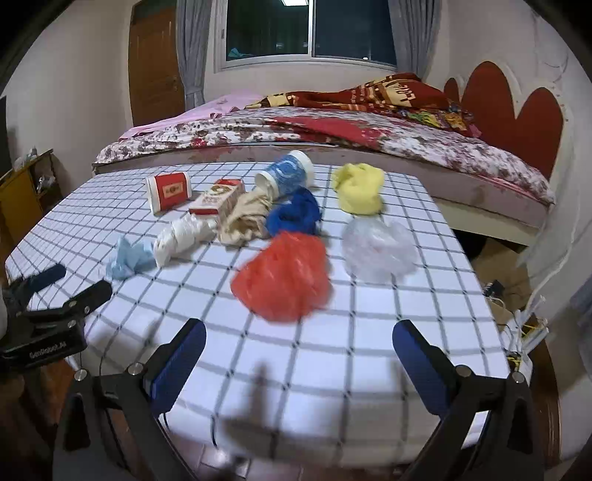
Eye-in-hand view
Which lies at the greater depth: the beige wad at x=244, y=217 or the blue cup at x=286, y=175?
The blue cup
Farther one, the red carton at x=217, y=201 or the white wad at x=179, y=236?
The red carton
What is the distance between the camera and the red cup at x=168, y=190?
Approx. 0.334 m
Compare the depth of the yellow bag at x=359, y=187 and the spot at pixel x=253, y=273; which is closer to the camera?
The spot at pixel x=253, y=273
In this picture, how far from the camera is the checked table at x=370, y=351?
Approx. 0.168 m
